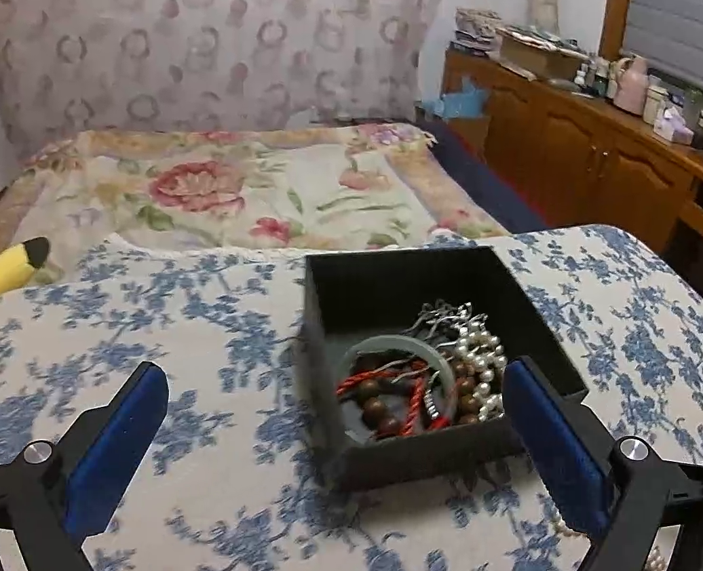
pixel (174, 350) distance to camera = 25 centimeters
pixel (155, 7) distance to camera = 140 centimeters
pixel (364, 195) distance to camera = 103 centimeters
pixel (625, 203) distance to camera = 123 centimeters
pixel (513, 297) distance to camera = 25 centimeters
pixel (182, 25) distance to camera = 150 centimeters
